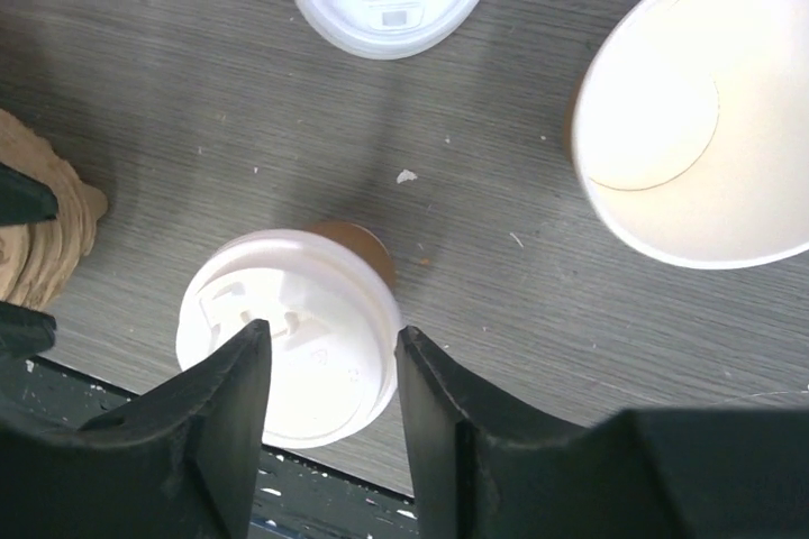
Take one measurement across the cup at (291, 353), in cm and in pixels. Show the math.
Real span ≈ 8.5 cm
Endpoints: (275, 230), (304, 448)
Span in pixels = √((304 − 275)² + (448 − 230)²) = 220 px
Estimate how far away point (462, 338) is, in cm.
27.0
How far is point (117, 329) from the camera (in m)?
0.324
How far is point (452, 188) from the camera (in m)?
0.248
